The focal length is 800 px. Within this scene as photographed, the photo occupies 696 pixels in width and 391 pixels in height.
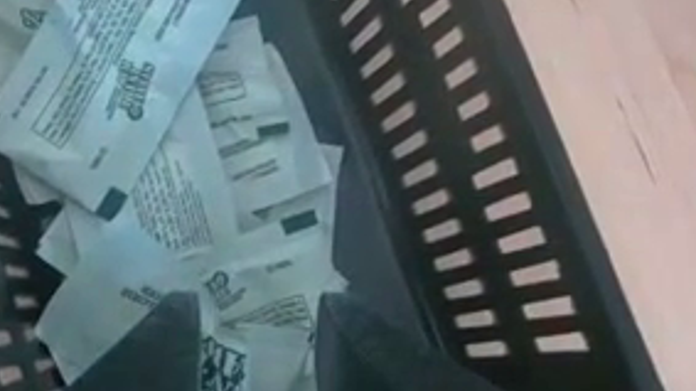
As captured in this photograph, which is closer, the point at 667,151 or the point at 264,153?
the point at 264,153

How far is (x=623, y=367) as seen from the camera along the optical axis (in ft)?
0.49

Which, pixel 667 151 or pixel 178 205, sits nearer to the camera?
pixel 178 205

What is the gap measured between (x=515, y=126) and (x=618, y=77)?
0.08 metres

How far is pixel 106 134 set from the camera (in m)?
0.17

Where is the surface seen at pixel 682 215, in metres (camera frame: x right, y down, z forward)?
(0.081, 0.005, 0.220)

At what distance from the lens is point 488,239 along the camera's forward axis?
6.80 inches

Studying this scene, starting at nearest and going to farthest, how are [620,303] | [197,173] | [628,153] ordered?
[620,303]
[197,173]
[628,153]

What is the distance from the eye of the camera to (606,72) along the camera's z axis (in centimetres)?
22.3

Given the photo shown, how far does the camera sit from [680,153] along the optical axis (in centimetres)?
22.3

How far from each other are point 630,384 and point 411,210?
0.06m

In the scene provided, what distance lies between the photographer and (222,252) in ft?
0.57

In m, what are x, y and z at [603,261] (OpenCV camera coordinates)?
(0.044, 0.012, 0.153)

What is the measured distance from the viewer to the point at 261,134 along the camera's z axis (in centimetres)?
18.2

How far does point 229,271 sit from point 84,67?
54 mm

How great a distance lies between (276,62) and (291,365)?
0.07m

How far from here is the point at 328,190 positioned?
18.7cm

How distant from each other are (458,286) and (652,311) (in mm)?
56

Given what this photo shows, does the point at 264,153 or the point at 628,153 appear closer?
the point at 264,153

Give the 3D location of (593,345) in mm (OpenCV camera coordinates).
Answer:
(43, 27, 156)

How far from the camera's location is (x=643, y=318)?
0.21 meters

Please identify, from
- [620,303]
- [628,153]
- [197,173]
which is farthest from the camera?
[628,153]

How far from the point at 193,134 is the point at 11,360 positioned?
0.209 ft
